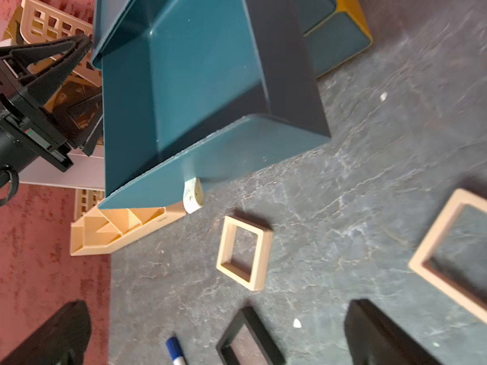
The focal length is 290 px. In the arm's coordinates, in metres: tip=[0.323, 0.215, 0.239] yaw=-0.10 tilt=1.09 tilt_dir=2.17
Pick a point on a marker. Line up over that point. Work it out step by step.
Marker: pixel (173, 346)
Where the gripper would land: (424, 276)
Offset right in the image ≈ -0.352 m
Offset up in the image ≈ -0.122 m
Image right, in the arm's axes = (cos(yaw), sin(yaw)) = (cos(-0.10), sin(-0.10)) = (0.995, -0.100)
Image up, in the arm's axes = (-sin(yaw), cos(yaw)) = (0.100, 0.995)
Move = offset right × image right + offset up × image up = -0.352 × (0.995, -0.100) + (-0.122) × (0.100, 0.995) = (-0.362, -0.086) m
Goal = tip + move = (0.323, 0.215) + (-0.362, -0.086) = (-0.039, 0.129) m
Length of the move = √((-0.362)² + (-0.086)²) = 0.372 m
Lined up already (within 0.02 m)? 0.372 ≥ 0.02, so no
